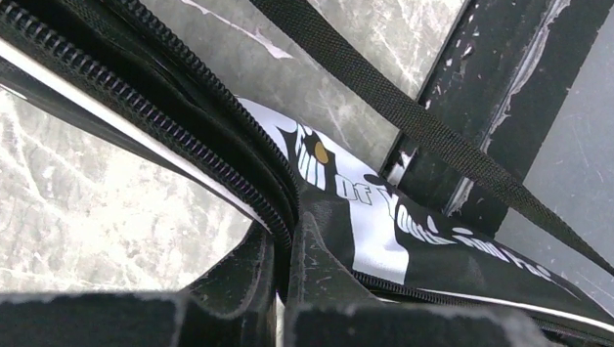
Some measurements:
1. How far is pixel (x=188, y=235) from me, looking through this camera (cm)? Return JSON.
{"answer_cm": 31.2}
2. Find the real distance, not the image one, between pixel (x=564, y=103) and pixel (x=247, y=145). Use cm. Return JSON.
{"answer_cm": 35.7}
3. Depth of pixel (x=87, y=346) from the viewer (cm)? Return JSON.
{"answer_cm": 3.2}
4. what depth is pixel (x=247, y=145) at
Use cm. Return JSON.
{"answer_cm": 10.4}
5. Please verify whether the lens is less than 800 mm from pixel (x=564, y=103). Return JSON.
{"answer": true}
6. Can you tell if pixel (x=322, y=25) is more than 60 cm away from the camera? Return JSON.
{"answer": false}
